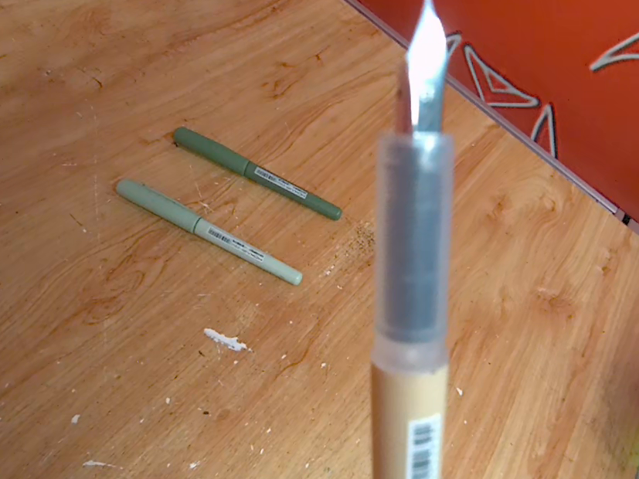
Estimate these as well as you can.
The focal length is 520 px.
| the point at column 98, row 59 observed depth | 46.6 centimeters |
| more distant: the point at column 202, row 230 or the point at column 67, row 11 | the point at column 67, row 11 |
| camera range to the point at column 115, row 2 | 50.9 centimeters |
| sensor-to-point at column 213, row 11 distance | 53.6 centimeters |
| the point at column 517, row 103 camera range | 62.8 centimeters |
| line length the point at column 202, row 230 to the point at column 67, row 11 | 23.4 centimeters |
